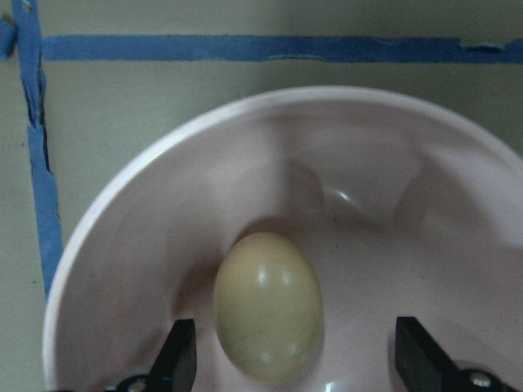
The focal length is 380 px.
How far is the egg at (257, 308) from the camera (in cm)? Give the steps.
Actual span: about 4.0 cm
Edges: (213, 308), (322, 308)
Span in the image = 322 - 213 = 109 px
Depth = focal length * actual span / span in the image = 380 * 4.0 / 109 = 13.9 cm
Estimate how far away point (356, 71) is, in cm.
15.6
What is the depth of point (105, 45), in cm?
15.0
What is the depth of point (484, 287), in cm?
13.6
